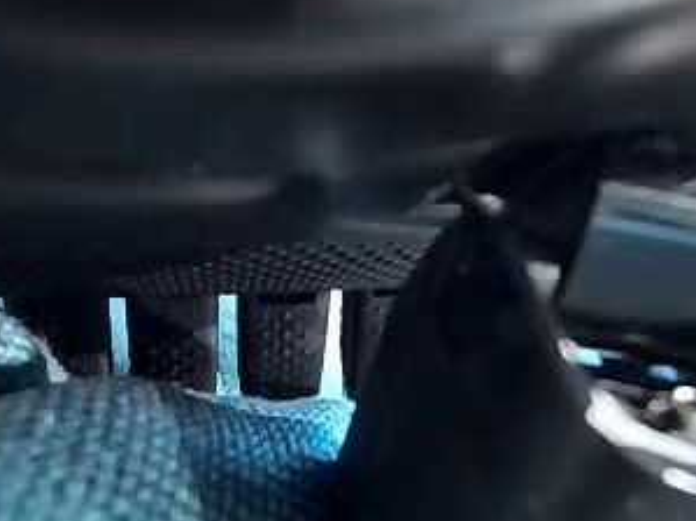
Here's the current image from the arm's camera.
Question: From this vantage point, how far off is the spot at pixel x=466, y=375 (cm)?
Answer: 6.3 centimetres.

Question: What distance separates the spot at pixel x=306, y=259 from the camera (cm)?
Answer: 8.4 centimetres.

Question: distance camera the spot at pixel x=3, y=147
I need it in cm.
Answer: 5.8 centimetres.

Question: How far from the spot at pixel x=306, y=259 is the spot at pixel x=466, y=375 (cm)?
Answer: 2.8 centimetres.

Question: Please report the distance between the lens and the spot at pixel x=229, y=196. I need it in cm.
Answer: 6.4 centimetres.

